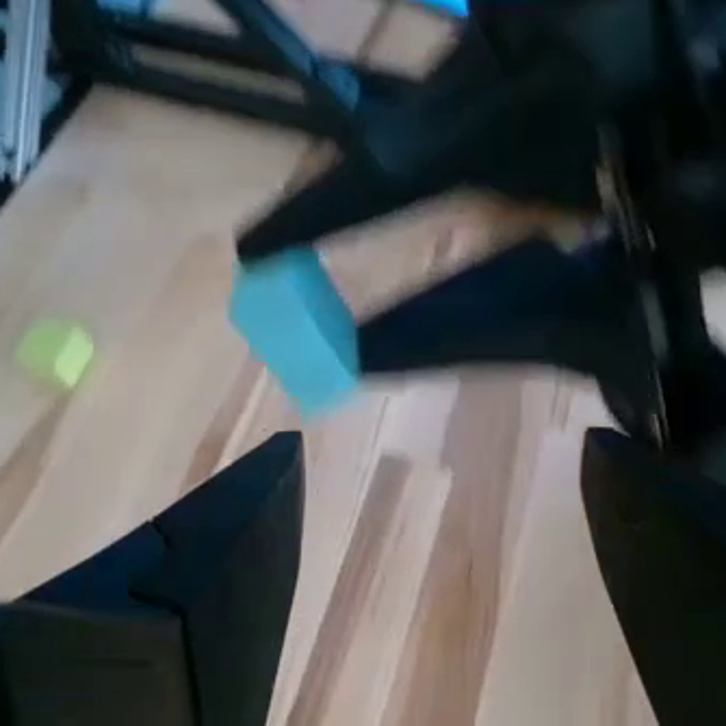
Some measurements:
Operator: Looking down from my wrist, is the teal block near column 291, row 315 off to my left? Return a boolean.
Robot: true
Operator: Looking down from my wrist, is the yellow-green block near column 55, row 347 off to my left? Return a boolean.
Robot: true
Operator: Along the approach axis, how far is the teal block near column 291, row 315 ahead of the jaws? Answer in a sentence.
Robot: Ignoring sideways offset, the teal block near column 291, row 315 is ahead of the fingertips along the tool axis by 4.5 centimetres.
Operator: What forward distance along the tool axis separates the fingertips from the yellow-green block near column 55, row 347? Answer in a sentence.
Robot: The forward offset of the yellow-green block near column 55, row 347 from the gripper's fingertips along the tool axis is 29.4 centimetres.
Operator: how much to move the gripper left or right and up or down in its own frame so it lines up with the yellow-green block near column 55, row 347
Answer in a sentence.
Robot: In the tool frame, pointing the fingers straight at the yellow-green block near column 55, row 347 calls for a shift of 20.8 centimetres left and 9.8 centimetres down.
